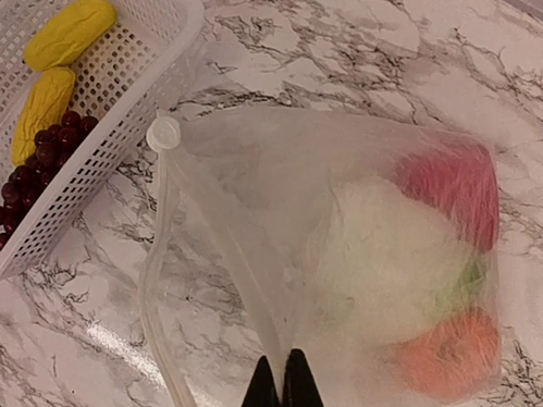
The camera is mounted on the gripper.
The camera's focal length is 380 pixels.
The camera depth at the point at (x=474, y=323) is 257 mm.
Going straight from the point at (x=185, y=360) to the point at (x=503, y=47) covers 439 mm.
The distance from the camera to the point at (x=224, y=364) is 311 mm.
The direct distance between the point at (x=474, y=323) and the point at (x=61, y=275) works out to 396 mm.
The point at (x=325, y=217) lies at roughly 311 mm from the camera.
